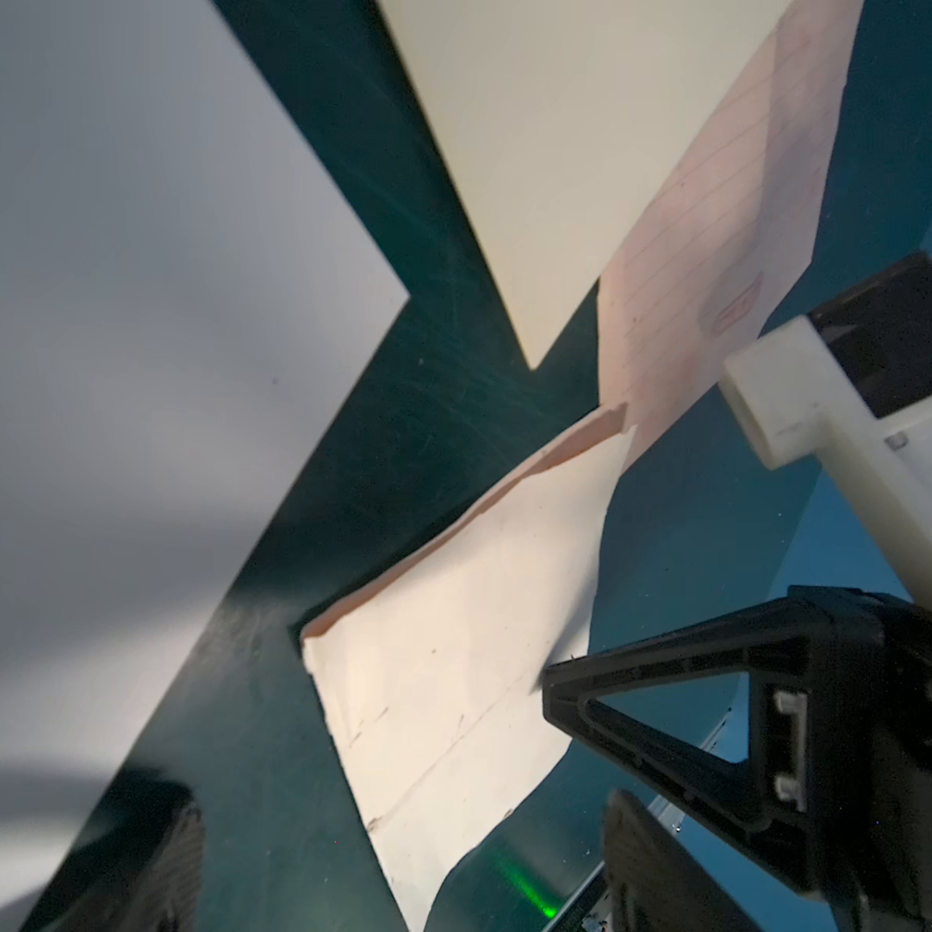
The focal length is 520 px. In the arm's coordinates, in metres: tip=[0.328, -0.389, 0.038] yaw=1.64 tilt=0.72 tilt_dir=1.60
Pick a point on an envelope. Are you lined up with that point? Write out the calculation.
Envelope: pixel (457, 709)
Spot straight below the gripper: (335, 722)
Offset right in the image ≈ 0.038 m
Offset up in the image ≈ -0.025 m (measured parallel to the ground, though from here the point appears above the landing spot)
Image right, in the arm's axes = (cos(yaw), sin(yaw)) = (cos(1.64), sin(1.64)) = (-0.069, 0.998)
Image up, in the arm's axes = (-sin(yaw), cos(yaw)) = (-0.998, -0.069)
Move = offset right * image right + offset up * image up = 0.038 * (-0.069, 0.998) + (-0.025) * (-0.998, -0.069) = (0.022, 0.040) m
Target = tip + move = (0.328, -0.389) + (0.022, 0.040) = (0.350, -0.349) m
Distance to move = sqrt(0.022^2 + 0.040^2) = 0.046 m
Lined up (within 0.02 m)? 0.046 >= 0.02, so no
